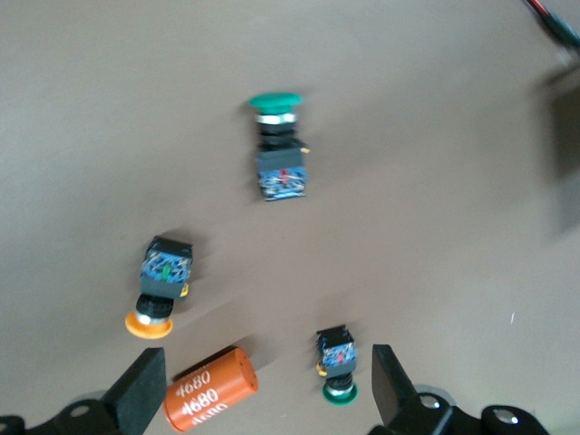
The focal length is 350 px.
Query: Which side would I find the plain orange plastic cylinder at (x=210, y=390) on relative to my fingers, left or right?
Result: left
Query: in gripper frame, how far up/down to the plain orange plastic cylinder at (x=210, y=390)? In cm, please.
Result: 10.6 down
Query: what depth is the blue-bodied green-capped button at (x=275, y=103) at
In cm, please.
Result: 24.9
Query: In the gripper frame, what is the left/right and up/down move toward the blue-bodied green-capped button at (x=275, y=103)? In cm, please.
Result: 0.3 to the left; 13.8 up
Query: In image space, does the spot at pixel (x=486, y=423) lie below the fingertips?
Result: yes
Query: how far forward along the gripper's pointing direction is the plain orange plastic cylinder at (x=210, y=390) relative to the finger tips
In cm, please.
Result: 14.8
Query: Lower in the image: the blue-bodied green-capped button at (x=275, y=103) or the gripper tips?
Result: the gripper tips
